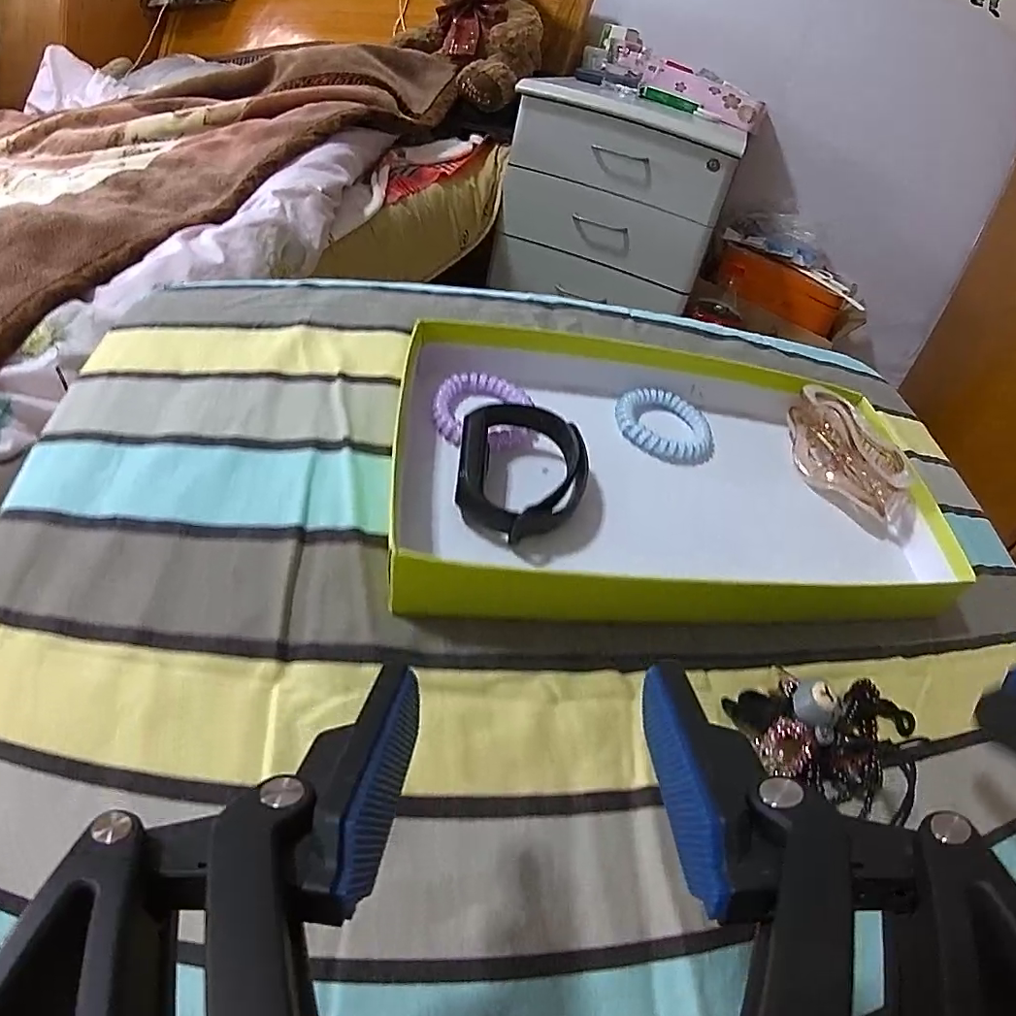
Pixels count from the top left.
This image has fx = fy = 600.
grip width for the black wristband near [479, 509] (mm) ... 54
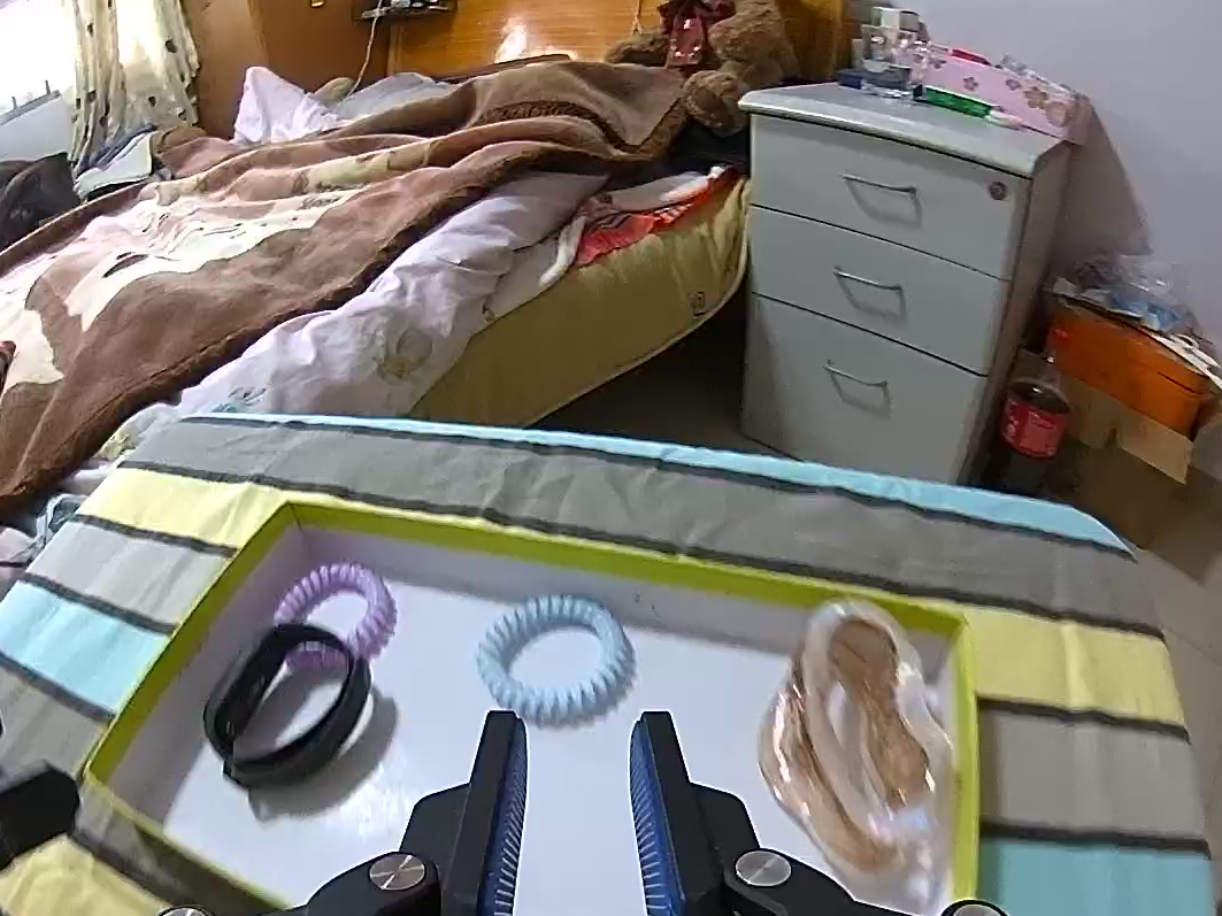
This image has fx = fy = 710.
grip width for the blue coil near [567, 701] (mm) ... 53
